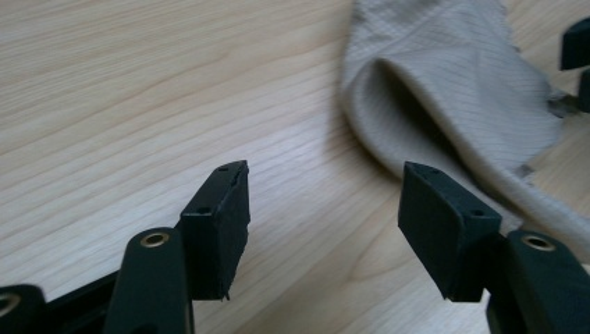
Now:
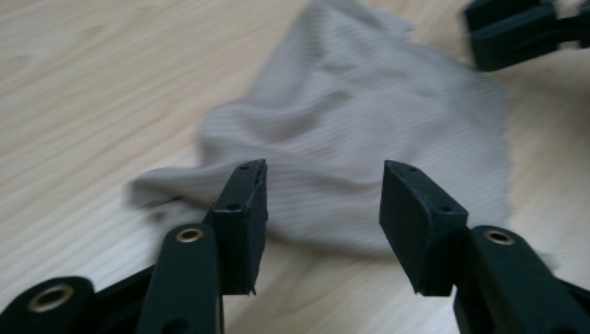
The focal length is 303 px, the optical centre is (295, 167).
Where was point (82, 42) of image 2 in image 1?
out of view
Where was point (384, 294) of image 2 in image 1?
hidden
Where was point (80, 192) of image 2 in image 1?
[124, 121]
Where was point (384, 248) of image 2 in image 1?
hidden
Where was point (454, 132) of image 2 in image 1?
[531, 118]
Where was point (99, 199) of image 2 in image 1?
[145, 131]
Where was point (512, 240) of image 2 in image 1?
on the gripper
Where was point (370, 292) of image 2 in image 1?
hidden
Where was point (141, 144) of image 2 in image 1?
[195, 82]
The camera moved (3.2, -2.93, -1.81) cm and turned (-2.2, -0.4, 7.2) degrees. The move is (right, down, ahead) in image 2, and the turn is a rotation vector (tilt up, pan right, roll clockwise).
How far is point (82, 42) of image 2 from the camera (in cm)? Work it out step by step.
In image 1: out of view, so can't triangulate
Depth by eye ≈ 20.4 cm
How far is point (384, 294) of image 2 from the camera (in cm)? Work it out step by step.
In image 1: hidden, so can't triangulate
Depth by eye ≈ 14.0 cm
